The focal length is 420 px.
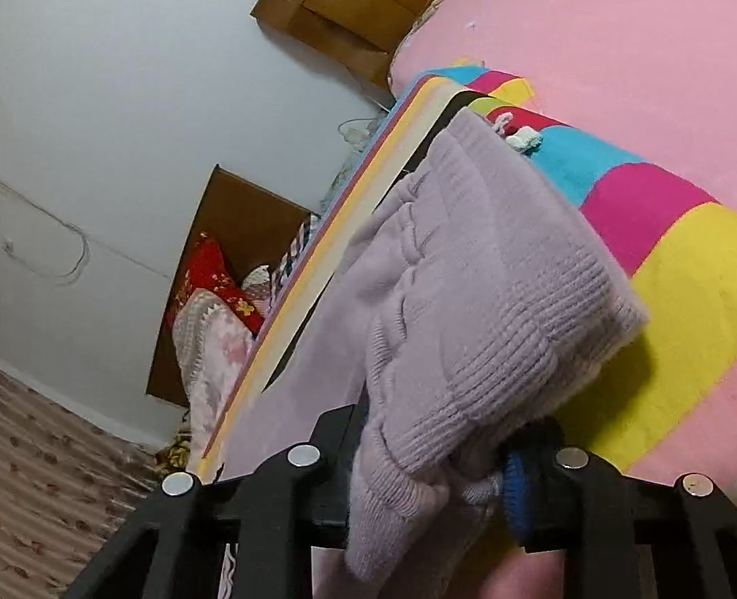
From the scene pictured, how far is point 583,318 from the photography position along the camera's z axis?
0.227ft

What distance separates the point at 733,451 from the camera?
0.217ft

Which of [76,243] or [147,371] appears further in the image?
[147,371]

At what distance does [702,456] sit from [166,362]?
95.26 inches

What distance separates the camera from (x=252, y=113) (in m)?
1.565

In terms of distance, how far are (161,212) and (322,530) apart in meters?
1.974

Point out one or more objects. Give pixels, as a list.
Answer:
- ribbed cuff [503, 320]

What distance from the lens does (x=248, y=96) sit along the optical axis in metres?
1.523

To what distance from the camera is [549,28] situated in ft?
1.375

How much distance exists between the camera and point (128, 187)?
1.663 metres

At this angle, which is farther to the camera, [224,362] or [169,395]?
[169,395]

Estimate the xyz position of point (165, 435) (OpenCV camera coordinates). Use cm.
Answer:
(-139.5, 91.5, 249.5)

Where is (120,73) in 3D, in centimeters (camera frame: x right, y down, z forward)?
(-111.8, -92.4, 138.3)

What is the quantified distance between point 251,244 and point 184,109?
678 millimetres

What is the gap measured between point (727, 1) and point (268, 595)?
0.413 metres

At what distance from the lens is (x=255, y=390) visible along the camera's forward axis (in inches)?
22.41

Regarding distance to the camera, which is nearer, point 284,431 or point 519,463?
point 519,463

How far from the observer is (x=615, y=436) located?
10.0 cm
